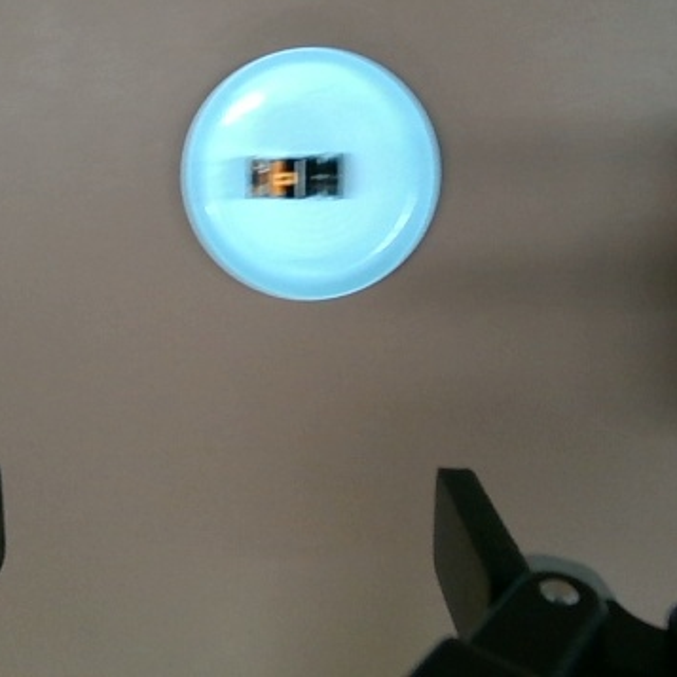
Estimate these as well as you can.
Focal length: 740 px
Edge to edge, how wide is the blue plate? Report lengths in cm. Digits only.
19
